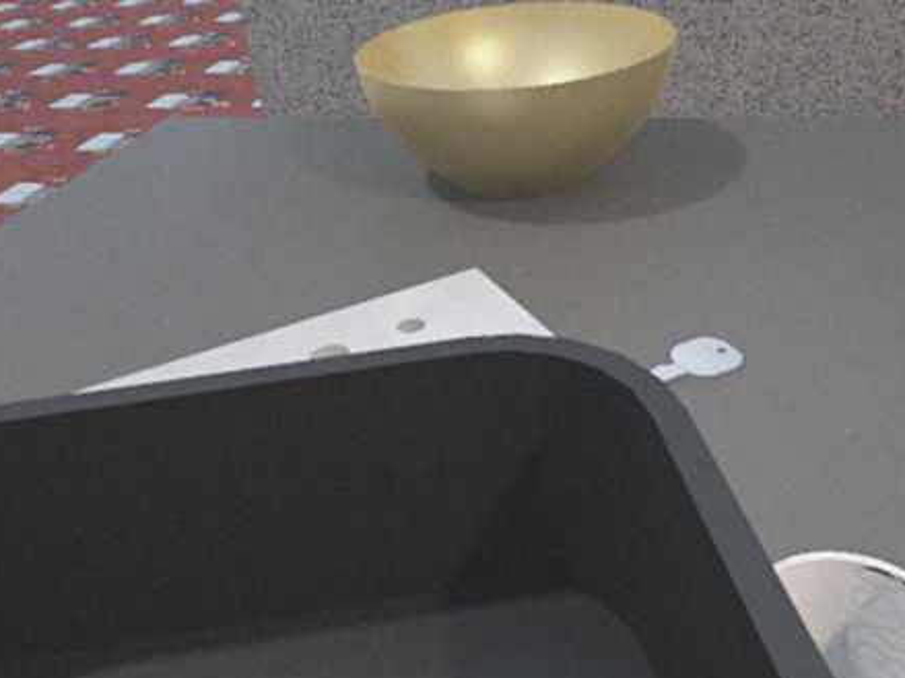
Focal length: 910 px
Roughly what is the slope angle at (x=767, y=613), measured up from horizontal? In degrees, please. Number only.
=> 0
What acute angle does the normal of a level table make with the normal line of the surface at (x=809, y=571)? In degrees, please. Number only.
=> 89
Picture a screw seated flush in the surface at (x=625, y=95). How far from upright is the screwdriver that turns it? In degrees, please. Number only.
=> 76
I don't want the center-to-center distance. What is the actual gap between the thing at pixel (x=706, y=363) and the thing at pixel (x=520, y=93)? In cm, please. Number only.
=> 14
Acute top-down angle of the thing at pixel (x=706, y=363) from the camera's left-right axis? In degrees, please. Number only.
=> 23
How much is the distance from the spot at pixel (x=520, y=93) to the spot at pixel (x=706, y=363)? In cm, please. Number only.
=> 16
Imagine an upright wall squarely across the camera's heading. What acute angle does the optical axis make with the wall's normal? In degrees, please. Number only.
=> 32
